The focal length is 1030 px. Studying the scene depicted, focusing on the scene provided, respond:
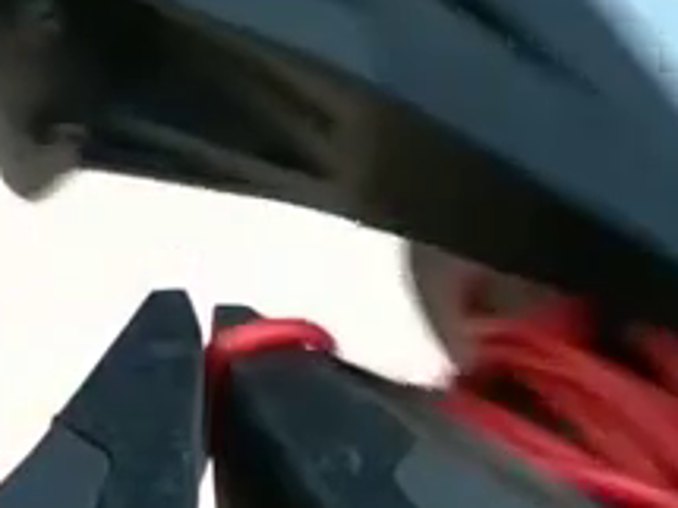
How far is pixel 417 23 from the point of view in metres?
0.098

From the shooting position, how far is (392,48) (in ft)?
0.317

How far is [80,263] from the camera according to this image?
0.346 meters

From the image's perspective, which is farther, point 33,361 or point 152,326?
point 33,361

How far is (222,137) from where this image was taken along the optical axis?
11.4cm

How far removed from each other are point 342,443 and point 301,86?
0.124 feet

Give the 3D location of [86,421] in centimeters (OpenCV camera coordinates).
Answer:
(-1.9, 1.3, 7.5)

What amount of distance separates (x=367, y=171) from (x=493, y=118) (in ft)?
0.048

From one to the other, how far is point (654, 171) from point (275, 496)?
4.7 centimetres

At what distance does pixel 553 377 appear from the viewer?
0.113 m

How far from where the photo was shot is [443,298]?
124 mm

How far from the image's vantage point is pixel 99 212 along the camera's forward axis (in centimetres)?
36.2

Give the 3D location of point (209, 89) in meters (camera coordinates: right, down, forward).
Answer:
(-0.014, -0.018, 0.109)

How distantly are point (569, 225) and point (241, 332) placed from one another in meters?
0.032

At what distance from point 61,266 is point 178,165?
23.5 cm

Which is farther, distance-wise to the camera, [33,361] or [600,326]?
[33,361]

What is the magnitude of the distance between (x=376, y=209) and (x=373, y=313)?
0.270 m

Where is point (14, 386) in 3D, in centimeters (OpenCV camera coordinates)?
(-10.1, 4.2, 31.0)

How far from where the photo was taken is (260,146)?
11.2cm

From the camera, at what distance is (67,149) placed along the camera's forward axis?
118mm
